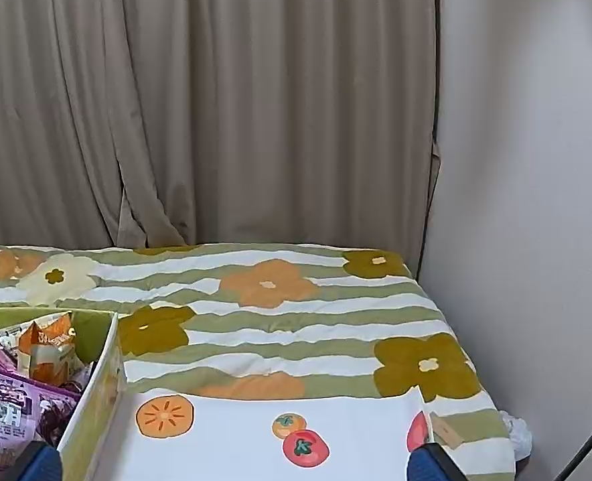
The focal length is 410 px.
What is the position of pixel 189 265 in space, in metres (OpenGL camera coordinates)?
(-0.345, -0.078, -1.306)

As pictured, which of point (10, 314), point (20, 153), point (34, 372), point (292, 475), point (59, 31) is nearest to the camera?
point (34, 372)

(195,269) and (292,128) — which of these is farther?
(292,128)

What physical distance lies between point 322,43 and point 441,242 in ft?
2.670

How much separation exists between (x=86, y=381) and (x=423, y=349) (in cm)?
78.5

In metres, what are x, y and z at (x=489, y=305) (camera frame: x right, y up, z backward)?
(0.573, -0.160, -1.110)

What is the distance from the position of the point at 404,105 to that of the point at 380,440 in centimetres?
126.3

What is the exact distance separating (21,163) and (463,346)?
1.759 meters

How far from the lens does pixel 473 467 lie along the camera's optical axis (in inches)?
25.03

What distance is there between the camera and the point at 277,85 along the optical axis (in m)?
1.376

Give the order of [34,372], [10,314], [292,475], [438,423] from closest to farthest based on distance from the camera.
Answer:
1. [34,372]
2. [292,475]
3. [10,314]
4. [438,423]

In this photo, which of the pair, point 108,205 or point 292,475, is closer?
point 292,475

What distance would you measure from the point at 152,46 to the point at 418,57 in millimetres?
922

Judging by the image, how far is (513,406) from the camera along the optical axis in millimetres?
920

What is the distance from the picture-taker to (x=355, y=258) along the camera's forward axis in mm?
1439

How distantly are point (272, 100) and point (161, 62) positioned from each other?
0.407 meters

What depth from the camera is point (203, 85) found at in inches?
54.52

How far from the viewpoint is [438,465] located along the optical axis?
0.093 m

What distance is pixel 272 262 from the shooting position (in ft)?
4.426

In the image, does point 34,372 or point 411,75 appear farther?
point 411,75

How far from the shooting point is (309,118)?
147.8 cm

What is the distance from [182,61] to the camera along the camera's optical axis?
1299mm

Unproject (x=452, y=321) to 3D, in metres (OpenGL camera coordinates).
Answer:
(0.542, -0.252, -1.324)
